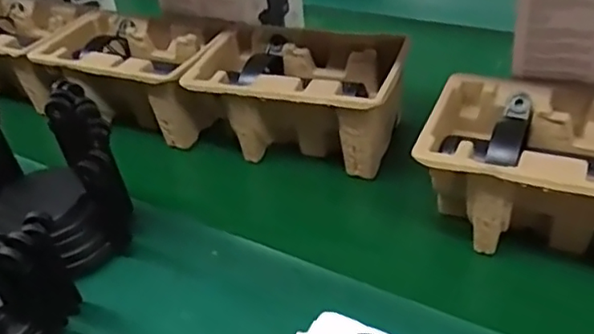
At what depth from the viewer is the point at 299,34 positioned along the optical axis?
0.698 meters

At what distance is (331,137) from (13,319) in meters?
0.361

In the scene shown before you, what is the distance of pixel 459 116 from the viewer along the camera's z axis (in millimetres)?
591

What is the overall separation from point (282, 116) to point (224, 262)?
18.5 centimetres

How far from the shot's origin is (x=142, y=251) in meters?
0.597

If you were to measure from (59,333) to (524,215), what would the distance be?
42.7cm

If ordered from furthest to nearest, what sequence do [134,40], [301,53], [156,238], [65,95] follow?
[134,40]
[301,53]
[156,238]
[65,95]

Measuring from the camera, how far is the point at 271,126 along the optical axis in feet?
2.207

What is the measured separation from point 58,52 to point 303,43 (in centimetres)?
31.1

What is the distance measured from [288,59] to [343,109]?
0.393 feet

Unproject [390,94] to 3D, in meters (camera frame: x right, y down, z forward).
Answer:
(0.093, -0.072, 0.600)

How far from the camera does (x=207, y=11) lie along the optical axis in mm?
764

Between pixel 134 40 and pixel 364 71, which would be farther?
pixel 134 40

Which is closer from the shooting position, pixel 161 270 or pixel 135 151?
pixel 161 270

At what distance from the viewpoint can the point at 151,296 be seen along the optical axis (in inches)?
21.69

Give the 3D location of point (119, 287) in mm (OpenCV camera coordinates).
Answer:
(-167, 112, 564)

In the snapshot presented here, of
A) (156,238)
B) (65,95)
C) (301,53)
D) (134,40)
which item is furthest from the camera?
(134,40)

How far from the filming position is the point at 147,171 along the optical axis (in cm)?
72.5

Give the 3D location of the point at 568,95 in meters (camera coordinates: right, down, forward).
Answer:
(0.253, -0.066, 0.561)

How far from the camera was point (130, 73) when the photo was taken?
2.229 feet

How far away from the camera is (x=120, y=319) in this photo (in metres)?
0.535

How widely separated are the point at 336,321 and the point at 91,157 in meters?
0.254

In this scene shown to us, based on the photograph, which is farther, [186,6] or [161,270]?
[186,6]
